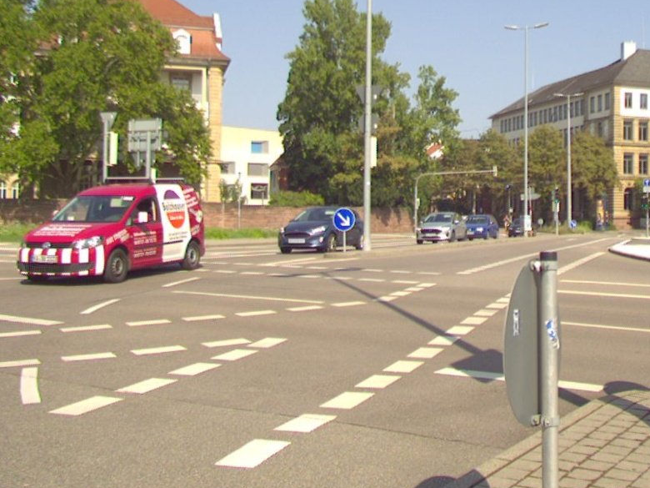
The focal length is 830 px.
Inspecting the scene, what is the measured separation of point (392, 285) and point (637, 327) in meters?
5.76

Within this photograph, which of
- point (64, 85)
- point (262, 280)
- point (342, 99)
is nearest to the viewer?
point (262, 280)

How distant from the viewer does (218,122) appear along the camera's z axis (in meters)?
77.5

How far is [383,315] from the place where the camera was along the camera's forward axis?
1094cm

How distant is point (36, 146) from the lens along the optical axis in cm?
5703

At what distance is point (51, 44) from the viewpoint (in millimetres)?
67956

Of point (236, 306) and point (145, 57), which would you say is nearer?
point (236, 306)

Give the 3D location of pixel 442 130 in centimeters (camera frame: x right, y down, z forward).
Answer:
(1074, -994, 7400)

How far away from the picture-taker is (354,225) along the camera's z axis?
22.1 metres

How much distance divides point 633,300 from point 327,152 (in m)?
68.0

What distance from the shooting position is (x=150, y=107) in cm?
5980

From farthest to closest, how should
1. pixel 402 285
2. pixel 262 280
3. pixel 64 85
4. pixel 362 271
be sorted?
1. pixel 64 85
2. pixel 362 271
3. pixel 262 280
4. pixel 402 285

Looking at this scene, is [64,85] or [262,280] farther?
[64,85]

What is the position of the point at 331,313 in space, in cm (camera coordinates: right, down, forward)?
(11, 89, 1123)

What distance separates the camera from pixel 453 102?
254 ft

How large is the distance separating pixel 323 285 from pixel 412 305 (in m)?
3.27

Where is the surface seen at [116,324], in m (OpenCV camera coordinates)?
(-2.47, 0.93, 10.43)

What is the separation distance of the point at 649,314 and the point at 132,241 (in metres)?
9.25

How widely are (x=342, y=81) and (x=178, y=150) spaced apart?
1895cm

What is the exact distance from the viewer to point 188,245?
17.6 meters

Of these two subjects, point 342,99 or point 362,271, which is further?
point 342,99

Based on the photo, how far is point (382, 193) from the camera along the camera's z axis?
73252 millimetres

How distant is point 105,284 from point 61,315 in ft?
13.9
